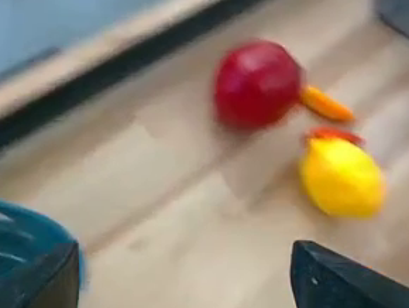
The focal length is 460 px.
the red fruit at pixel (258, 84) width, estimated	65 millimeters.
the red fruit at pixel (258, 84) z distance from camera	326 millimeters.
